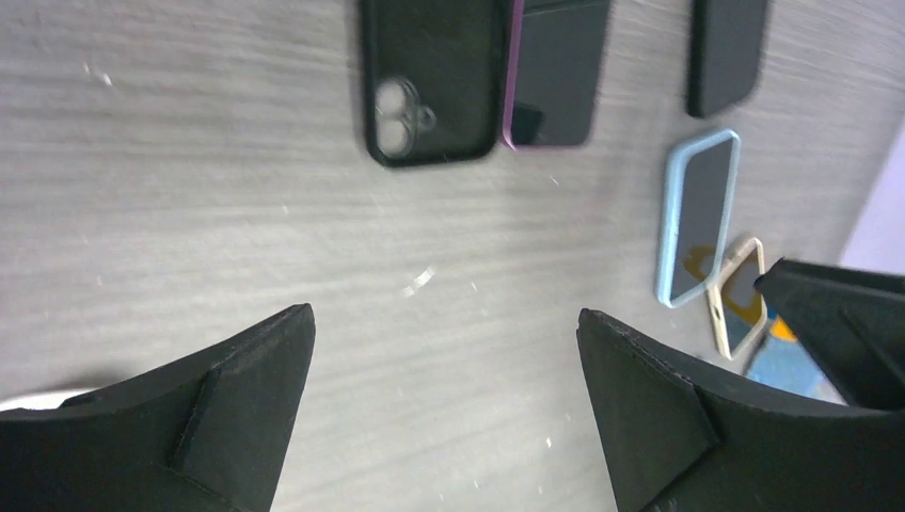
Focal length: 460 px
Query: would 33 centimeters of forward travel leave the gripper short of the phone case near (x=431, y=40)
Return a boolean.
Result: False
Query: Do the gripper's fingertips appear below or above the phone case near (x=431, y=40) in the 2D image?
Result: Below
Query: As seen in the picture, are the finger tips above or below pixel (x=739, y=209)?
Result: Below
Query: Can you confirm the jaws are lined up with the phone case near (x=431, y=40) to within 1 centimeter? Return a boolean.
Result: False
